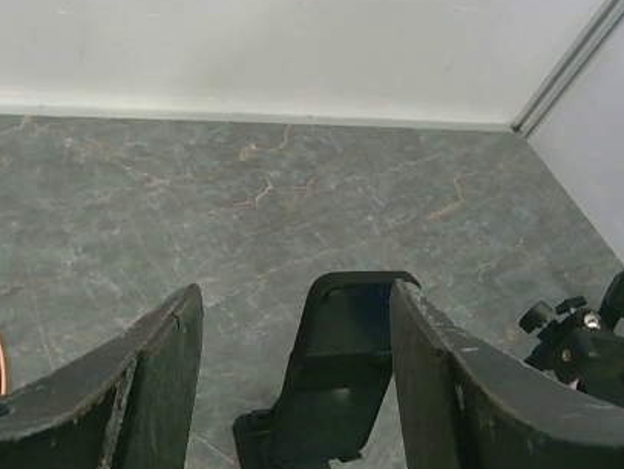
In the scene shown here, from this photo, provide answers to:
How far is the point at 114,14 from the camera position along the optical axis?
59.9 centimetres

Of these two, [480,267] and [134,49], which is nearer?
[134,49]

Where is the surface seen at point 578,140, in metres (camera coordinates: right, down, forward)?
(0.410, -0.145, 0.922)

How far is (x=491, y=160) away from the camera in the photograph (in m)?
0.879

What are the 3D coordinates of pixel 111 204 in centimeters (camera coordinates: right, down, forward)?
(-19.4, -2.9, 57.7)

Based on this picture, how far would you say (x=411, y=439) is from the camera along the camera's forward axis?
121 millimetres

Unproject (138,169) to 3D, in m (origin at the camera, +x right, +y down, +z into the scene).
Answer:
(-0.180, -0.068, 0.620)

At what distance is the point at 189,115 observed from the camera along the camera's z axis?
27.94 inches

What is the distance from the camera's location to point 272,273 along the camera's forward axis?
59.4cm

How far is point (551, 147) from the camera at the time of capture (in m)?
0.965

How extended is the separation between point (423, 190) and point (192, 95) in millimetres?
312

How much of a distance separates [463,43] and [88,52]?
487 mm

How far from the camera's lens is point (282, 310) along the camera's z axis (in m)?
0.570

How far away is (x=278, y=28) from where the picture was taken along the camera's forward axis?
0.685 m

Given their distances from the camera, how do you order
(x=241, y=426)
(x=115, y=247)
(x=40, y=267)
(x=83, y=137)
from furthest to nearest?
(x=83, y=137)
(x=115, y=247)
(x=40, y=267)
(x=241, y=426)

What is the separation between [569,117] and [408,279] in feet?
2.272

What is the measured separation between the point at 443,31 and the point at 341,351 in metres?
0.555

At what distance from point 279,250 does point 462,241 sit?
24.5 centimetres

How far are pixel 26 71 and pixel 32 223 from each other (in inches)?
7.18

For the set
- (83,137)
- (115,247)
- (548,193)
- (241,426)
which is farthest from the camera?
(548,193)

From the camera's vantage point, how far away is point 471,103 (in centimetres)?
92.0

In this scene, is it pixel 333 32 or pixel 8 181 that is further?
pixel 333 32

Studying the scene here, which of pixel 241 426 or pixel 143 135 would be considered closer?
pixel 241 426
